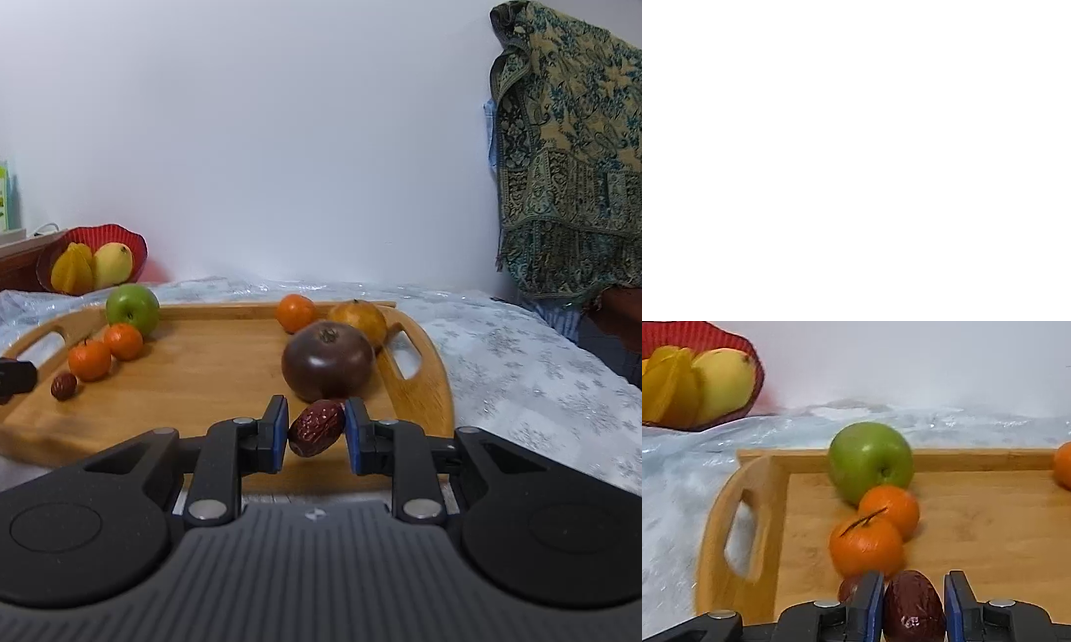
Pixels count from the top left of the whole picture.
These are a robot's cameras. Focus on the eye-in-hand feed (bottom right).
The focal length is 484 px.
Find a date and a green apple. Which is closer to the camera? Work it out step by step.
Date: at (914, 616), depth ≈ 13.7 cm
Green apple: at (870, 461), depth ≈ 30.8 cm
Compare the depths: 13.7 < 30.8
Closer: date
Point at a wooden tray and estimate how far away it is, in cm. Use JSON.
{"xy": [1005, 549], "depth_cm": 29.4}
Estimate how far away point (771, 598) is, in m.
0.233
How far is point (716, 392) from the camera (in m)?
0.480
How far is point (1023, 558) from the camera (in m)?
0.287
